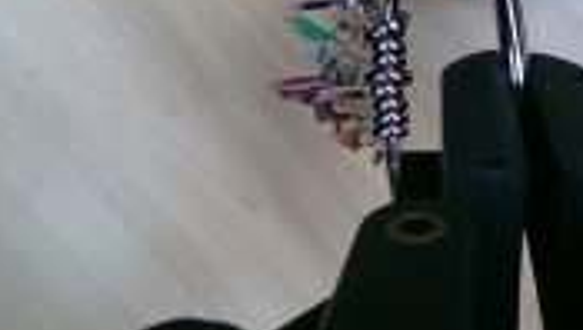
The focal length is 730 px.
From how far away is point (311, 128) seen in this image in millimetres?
306

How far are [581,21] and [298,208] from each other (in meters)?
0.148

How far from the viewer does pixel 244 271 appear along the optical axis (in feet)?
1.036

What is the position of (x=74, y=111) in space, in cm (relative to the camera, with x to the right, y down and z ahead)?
(-8.1, -2.2, 30.4)

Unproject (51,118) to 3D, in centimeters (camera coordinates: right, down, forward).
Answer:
(-9.0, -1.9, 30.5)

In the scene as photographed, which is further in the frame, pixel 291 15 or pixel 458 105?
pixel 291 15

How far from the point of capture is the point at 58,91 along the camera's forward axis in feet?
0.993

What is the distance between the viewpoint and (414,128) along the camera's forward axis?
30.8cm

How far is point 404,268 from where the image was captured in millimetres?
68

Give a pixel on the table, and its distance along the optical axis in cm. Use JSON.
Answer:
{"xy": [1, 25], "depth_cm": 29.9}

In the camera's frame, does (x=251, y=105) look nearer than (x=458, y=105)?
No

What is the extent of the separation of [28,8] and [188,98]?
2.64 inches

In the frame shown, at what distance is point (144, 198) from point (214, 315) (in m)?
0.056

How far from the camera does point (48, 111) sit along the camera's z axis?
0.304 m

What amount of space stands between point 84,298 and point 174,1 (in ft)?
0.404

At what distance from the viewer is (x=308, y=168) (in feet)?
1.013

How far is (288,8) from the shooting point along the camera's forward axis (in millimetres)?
297
